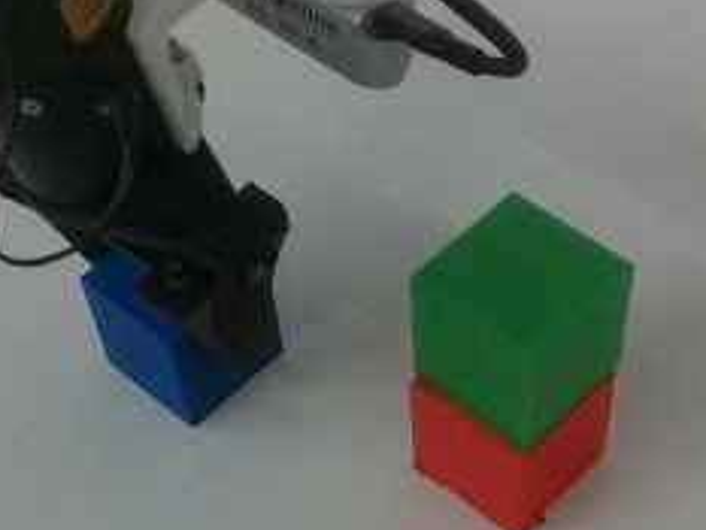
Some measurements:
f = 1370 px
<question>From this view, does the green cube at (522, 292) appear wider than 9 centimeters?
A) No B) Yes</question>
<answer>A) No</answer>
<question>To reach the red cube at (510, 480), which vertical direction in the picture must the green cube at (522, 292) travel?
A) up B) down</question>
<answer>B) down</answer>
